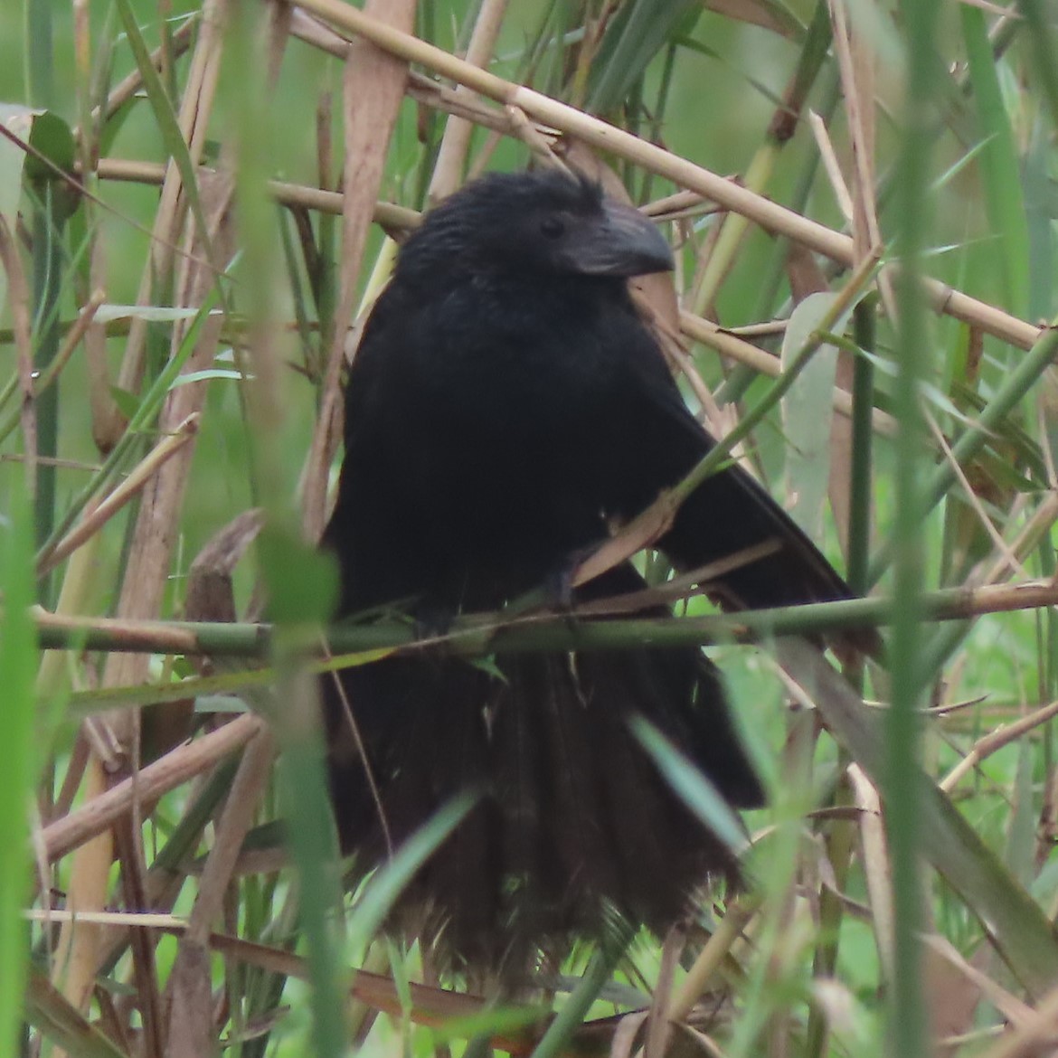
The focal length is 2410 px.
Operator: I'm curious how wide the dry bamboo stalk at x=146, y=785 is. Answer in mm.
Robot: 10 millimetres
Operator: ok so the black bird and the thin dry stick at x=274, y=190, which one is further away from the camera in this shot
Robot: The black bird
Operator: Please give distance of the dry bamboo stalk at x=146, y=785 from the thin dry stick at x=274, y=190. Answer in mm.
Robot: 201 millimetres
